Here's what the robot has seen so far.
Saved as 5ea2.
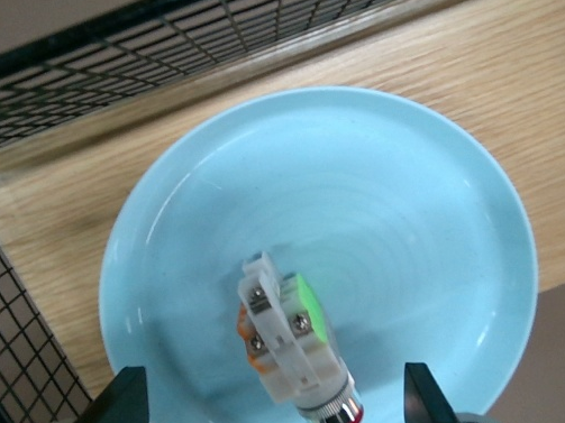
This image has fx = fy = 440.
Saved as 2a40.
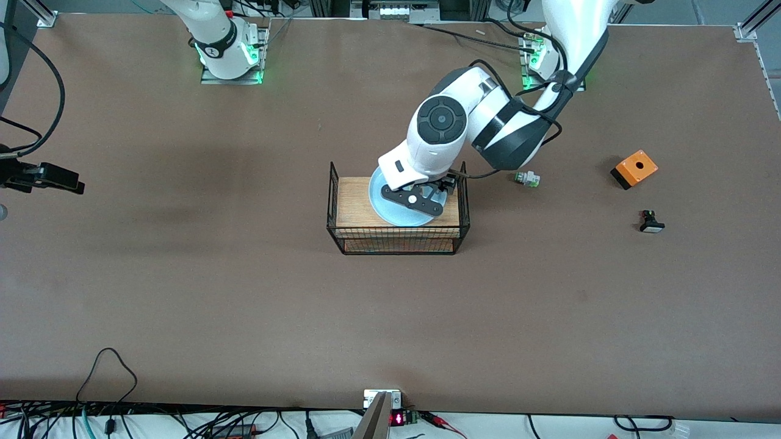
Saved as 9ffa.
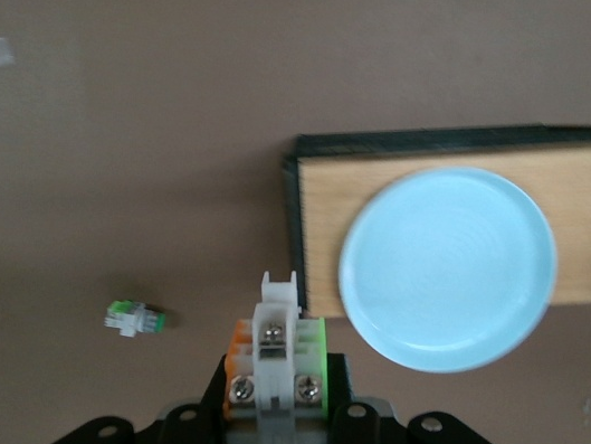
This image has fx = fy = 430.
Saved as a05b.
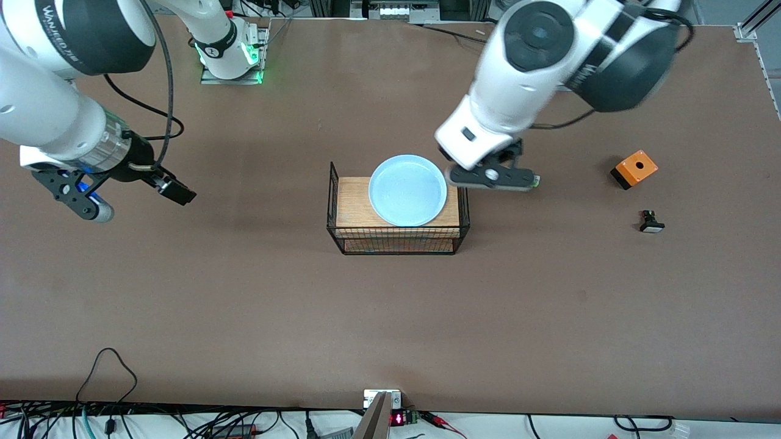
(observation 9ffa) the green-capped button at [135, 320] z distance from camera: 54.1 centimetres
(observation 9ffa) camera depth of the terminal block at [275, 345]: 12.5 centimetres
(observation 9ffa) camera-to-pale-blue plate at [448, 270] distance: 38.3 centimetres
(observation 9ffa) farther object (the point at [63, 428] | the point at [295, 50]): the point at [63, 428]
